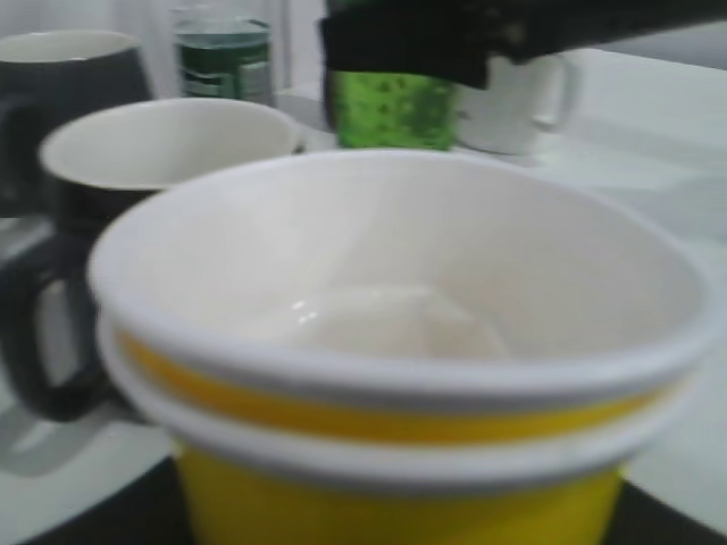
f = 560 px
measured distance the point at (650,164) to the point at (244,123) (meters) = 0.299
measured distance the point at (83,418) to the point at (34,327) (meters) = 0.062
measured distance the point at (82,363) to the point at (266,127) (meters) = 0.096
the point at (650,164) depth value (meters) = 0.383
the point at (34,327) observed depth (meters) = 0.145
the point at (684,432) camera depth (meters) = 0.186
